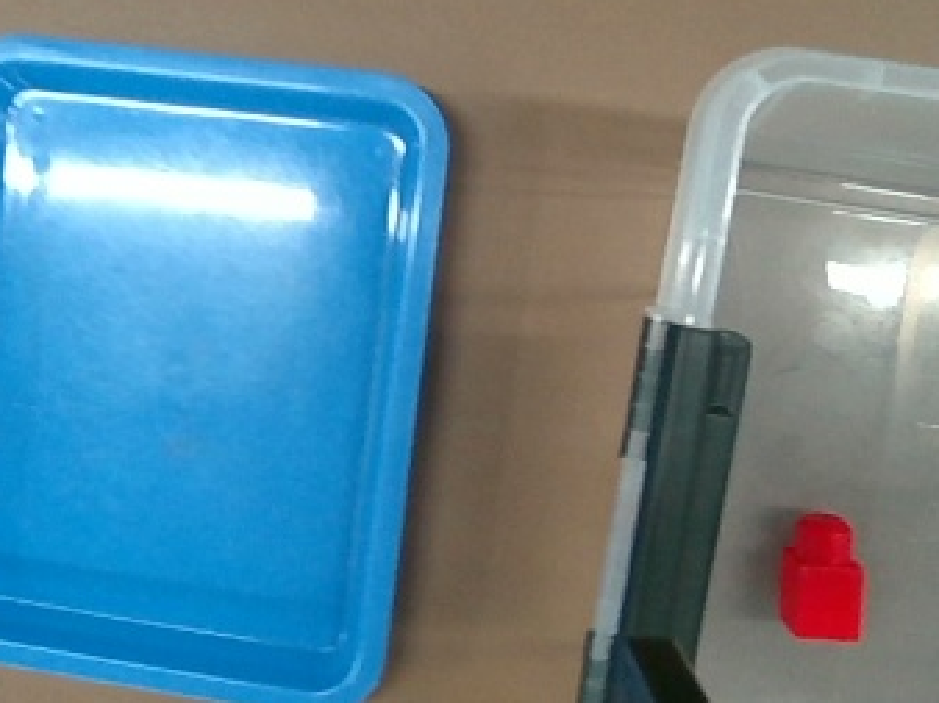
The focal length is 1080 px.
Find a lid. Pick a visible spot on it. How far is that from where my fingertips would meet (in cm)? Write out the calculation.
Where the fingertips would meet: pixel (302, 699), depth ≈ 16.4 cm
Lid: pixel (184, 245), depth ≈ 58.0 cm
Ahead = object depth - fingertip depth = 58.0 - 16.4 = 41.6 cm
Right of the fingertips ≈ -8.9 cm
Down from the fingertips ≈ -8.7 cm
Total distance = √(ahead² + right² + down²) = √(41.6² + (-8.9)² + (-8.7)²) = 43.4 cm
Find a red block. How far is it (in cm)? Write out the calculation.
Location: (820, 573)
Opposite edges: (822, 515), (822, 637)
Size in the image = 637 - 515 = 122 px
Actual size ≈ 5.8 cm
Depth = focal length × actual size / size in the image = 1080 × 5.8 / 122 = 51.3 cm
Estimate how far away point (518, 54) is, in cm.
55.7
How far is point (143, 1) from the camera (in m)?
0.575
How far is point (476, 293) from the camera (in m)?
0.566
